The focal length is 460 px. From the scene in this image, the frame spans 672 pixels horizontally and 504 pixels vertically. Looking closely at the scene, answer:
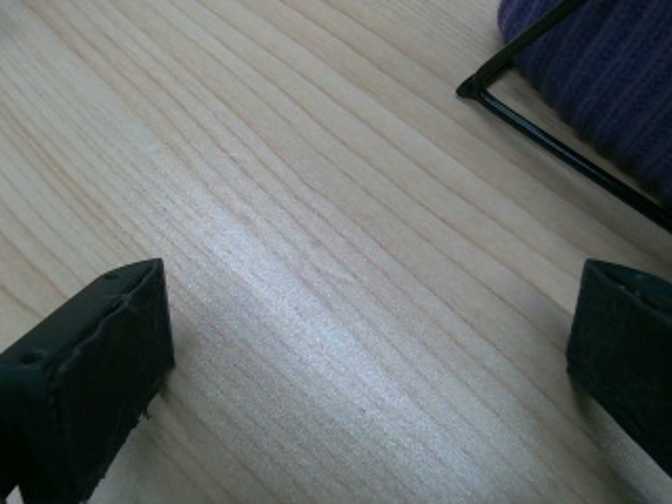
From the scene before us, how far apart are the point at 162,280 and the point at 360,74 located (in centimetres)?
9.1

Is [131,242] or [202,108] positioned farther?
[202,108]

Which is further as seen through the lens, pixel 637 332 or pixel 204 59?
pixel 204 59

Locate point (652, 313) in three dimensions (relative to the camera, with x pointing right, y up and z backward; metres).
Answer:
(0.045, -0.009, -0.065)

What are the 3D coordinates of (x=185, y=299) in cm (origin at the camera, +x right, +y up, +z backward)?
(-3.5, -1.1, -10.5)

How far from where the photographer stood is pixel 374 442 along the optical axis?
9.1cm

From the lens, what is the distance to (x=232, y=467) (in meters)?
0.089

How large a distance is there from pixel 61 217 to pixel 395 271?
0.086 meters

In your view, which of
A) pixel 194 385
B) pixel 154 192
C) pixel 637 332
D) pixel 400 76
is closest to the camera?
pixel 637 332

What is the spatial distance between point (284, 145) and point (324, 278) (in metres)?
0.042

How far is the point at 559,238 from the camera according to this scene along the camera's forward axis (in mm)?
113

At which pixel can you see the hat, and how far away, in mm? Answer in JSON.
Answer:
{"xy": [662, 95], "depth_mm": 96}

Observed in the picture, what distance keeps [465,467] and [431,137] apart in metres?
0.084

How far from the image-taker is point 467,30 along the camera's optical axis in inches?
5.89

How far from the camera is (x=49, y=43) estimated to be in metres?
0.147

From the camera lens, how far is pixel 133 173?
12.2 centimetres

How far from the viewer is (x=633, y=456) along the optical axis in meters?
0.090

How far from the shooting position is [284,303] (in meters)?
0.105
